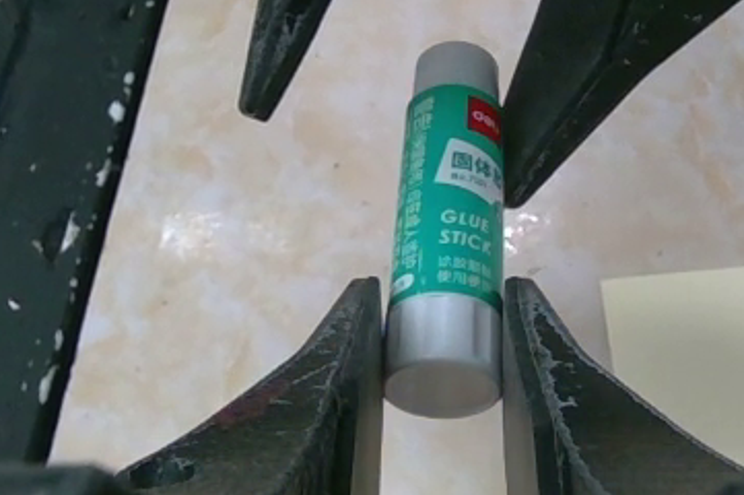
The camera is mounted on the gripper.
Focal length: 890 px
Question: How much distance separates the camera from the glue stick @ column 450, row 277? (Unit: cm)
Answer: I'd say 14.1 cm.

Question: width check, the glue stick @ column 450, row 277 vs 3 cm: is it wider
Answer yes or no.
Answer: no

